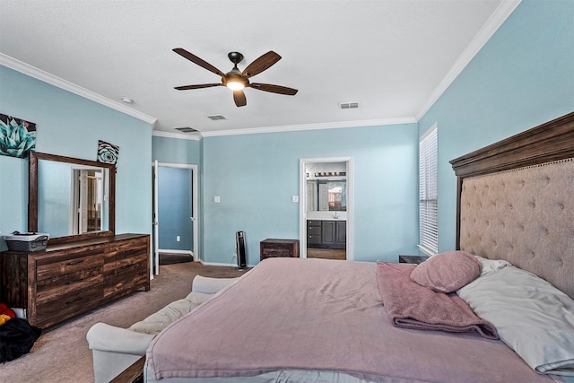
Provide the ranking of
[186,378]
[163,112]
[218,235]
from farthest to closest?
[218,235], [163,112], [186,378]

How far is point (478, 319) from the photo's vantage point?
1149 mm

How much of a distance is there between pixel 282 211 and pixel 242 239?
93 cm

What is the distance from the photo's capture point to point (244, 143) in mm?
5121

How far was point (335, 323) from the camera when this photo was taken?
1.27 m

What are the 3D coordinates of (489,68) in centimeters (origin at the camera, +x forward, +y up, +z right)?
(203, 95, 157)

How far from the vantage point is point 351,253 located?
4613mm

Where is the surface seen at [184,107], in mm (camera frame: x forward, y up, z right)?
(3852, 1236, -1506)

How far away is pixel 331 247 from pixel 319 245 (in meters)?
0.30

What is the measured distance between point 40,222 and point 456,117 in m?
4.53

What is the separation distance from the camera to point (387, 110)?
4016mm

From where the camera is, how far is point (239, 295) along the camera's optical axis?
1653mm

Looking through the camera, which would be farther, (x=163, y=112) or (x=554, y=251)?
(x=163, y=112)

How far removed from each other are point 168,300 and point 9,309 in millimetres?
1461

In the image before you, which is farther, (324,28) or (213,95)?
(213,95)

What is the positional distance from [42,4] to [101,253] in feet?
7.92

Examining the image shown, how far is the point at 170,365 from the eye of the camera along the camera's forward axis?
106 cm

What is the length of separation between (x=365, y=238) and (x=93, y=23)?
4.35 m

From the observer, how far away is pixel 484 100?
2098 mm

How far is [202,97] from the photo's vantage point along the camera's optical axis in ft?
11.4

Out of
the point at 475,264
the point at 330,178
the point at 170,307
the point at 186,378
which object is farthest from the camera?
the point at 330,178

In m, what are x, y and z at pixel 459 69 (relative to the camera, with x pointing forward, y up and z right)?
(2.56, 1.19, 1.69)

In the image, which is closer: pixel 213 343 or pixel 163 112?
pixel 213 343
